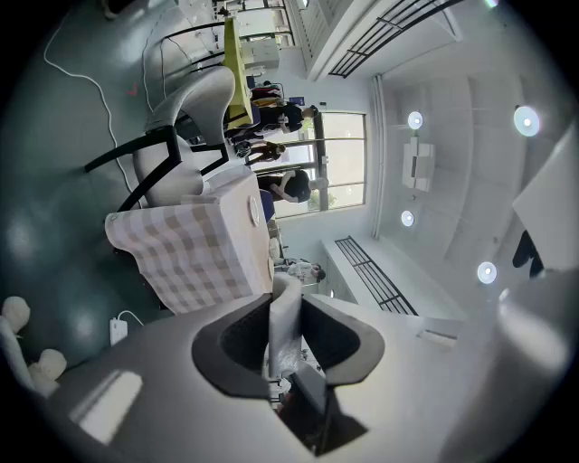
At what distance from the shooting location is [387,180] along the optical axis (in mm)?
4354

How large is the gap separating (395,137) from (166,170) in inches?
230.60

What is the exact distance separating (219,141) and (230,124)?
1119 mm

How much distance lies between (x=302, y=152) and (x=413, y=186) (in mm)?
3829

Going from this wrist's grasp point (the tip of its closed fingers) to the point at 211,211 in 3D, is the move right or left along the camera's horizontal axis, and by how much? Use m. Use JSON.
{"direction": "left", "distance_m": 0.171}

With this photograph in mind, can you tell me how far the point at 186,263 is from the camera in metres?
0.301

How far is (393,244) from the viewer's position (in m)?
4.740

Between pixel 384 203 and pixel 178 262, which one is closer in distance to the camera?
pixel 178 262

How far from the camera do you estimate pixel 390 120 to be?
10.881ft

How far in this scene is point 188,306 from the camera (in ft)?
1.176

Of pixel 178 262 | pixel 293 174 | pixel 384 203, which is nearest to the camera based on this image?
pixel 178 262

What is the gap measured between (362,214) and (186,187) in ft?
19.429

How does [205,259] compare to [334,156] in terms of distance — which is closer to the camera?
[205,259]

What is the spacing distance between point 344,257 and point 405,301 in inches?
97.37

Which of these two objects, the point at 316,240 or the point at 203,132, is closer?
the point at 203,132

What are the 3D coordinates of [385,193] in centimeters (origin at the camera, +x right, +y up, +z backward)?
(375.3, 139.7, -460.2)

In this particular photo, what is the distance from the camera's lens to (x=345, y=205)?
5.291 meters

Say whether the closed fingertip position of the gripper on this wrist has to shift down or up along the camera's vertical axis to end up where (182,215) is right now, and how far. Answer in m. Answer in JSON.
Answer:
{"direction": "up", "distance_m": 0.082}

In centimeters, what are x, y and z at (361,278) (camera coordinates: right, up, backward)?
(226.5, -159.1, -388.2)

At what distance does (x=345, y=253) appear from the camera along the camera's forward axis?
196.81 inches

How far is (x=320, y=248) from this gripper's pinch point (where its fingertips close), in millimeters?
5829

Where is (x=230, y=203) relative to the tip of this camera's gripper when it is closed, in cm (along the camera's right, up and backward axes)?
(-16.0, 11.9, -22.0)

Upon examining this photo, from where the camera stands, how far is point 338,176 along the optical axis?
471.3 cm

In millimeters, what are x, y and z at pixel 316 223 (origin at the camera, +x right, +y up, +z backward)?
(1031, 194, -5236)

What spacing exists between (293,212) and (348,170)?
262.8 centimetres

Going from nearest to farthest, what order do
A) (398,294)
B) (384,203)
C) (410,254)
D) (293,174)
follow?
(293,174) → (398,294) → (410,254) → (384,203)

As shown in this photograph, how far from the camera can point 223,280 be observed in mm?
343
